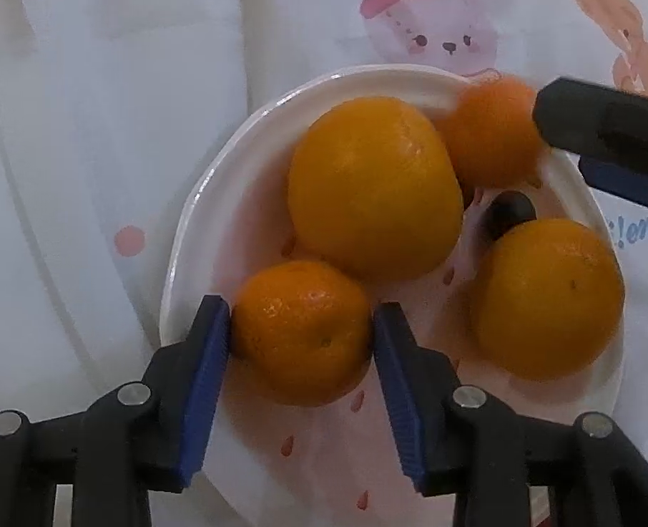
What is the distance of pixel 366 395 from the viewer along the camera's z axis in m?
0.162

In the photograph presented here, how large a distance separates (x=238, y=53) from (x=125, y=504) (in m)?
0.152

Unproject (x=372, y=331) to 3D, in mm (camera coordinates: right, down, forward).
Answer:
(14, 19, 124)

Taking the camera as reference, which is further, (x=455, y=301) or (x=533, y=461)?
(x=455, y=301)

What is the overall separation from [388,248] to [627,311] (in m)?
0.155

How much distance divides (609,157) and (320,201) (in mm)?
81

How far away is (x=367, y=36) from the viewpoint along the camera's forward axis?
0.176 m

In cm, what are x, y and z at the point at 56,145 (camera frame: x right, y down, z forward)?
(-9.0, -3.7, 12.6)

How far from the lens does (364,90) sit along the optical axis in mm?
156

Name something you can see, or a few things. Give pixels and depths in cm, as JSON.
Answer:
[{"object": "dimpled mandarin", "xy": [302, 339], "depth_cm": 11.4}, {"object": "large orange", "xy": [372, 188], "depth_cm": 12.1}, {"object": "round white plate", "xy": [190, 258], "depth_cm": 12.9}, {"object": "small blurred mandarin", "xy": [490, 132], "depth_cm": 14.1}]

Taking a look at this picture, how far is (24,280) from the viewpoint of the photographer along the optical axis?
0.118 metres

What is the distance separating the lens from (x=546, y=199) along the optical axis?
0.605 feet

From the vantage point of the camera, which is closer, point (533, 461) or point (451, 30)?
point (533, 461)

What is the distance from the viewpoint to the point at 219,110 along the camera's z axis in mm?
148

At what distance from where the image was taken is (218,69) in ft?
0.489

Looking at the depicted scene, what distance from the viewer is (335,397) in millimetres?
123

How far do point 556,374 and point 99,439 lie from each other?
15.3 centimetres
